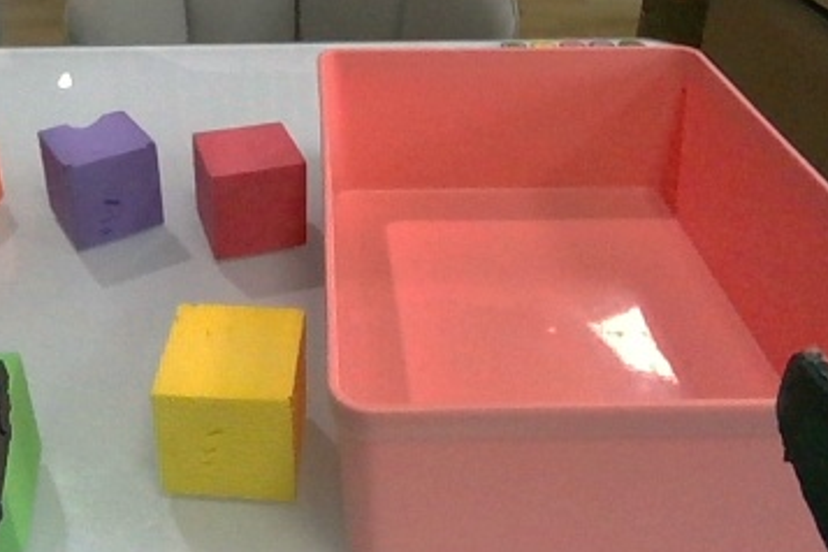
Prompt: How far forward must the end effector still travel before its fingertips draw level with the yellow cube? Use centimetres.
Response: It's 21.9 centimetres.

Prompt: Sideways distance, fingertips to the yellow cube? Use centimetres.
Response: It comes to 3.0 centimetres to the left.

